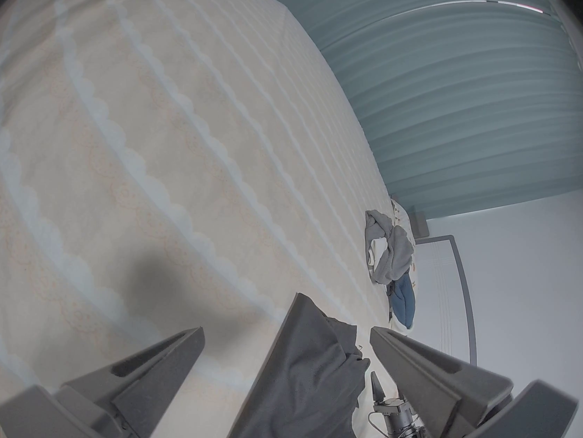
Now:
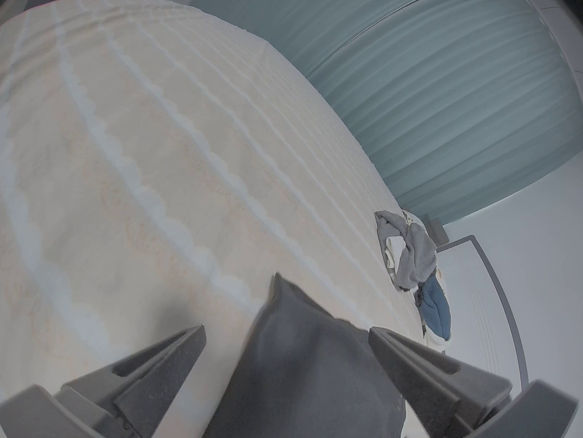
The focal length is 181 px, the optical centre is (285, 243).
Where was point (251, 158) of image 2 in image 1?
[275, 181]
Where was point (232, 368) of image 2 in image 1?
[264, 356]
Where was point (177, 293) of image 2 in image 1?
[233, 314]
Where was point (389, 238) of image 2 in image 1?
[374, 240]
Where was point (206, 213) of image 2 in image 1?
[246, 247]
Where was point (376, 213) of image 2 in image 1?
[367, 212]
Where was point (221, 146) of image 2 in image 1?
[251, 173]
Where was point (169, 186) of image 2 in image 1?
[217, 228]
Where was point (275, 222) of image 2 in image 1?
[291, 243]
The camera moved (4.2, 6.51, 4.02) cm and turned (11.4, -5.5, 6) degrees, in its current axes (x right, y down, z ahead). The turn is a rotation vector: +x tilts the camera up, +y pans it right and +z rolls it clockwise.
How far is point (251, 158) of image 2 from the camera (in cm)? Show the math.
In image 1: (275, 181)
Lens distortion: too large to triangulate
Depth by eye ≈ 19.3 cm
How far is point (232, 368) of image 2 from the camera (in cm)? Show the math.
In image 1: (264, 356)
Lens distortion: too large to triangulate
Depth by eye ≈ 10.1 cm
